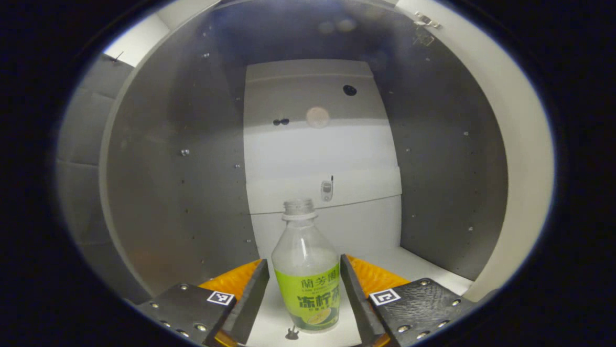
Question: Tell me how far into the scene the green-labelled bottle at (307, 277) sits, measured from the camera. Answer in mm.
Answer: Somewhere near 118 mm.

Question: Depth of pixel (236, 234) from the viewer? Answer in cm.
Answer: I'd estimate 25.4 cm.

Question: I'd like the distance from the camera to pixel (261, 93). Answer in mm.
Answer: 372 mm, roughly.

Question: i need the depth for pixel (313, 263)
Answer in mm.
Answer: It's about 122 mm away.

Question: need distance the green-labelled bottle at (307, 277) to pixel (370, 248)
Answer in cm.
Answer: Roughly 32.4 cm.

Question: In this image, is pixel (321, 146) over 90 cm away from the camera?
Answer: Nope.

